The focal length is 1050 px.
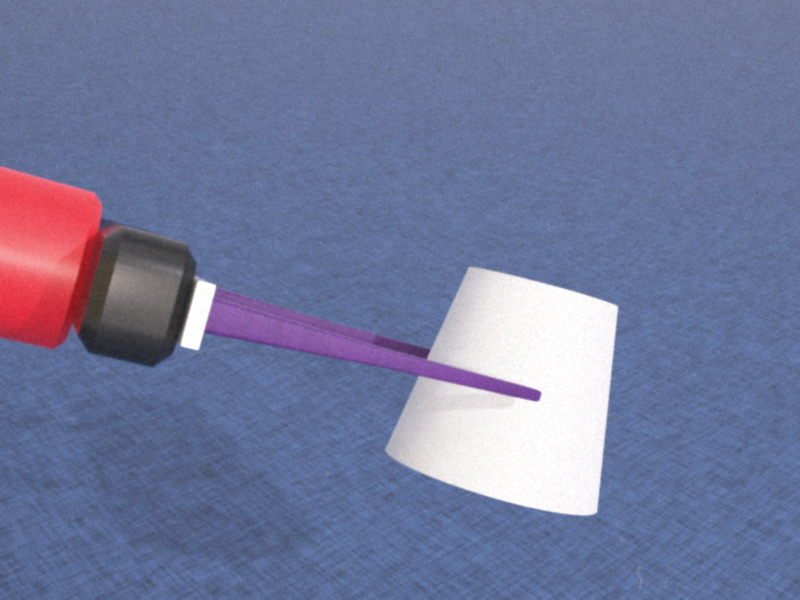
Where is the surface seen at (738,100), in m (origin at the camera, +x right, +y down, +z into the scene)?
(0.500, -0.295, 1.549)

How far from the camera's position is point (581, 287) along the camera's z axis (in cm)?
90.6

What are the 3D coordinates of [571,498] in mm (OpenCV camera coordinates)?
(63, 73, 386)

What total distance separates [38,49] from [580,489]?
148.3 centimetres

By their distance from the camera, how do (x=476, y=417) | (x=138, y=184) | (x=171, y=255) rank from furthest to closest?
(x=138, y=184), (x=476, y=417), (x=171, y=255)

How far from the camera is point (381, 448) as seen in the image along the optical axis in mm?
665

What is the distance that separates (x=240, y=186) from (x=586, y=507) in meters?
0.775

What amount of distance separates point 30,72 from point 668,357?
1.091m

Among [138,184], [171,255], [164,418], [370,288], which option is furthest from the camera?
[138,184]

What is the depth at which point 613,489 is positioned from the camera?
63.5cm

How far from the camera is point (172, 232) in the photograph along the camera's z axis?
3.212 feet

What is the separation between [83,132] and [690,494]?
891 millimetres

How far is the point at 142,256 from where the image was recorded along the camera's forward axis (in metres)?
0.306

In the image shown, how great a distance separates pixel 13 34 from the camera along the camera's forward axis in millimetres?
1739

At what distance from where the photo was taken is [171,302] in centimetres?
30.9

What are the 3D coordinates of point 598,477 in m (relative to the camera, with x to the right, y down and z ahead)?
(0.076, 0.068, 0.403)

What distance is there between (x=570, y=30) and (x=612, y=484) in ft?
4.942

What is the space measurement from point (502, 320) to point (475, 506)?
252 mm

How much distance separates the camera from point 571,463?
38.6 centimetres

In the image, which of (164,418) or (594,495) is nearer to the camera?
(594,495)

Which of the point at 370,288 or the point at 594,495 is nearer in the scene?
the point at 594,495

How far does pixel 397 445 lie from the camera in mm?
404
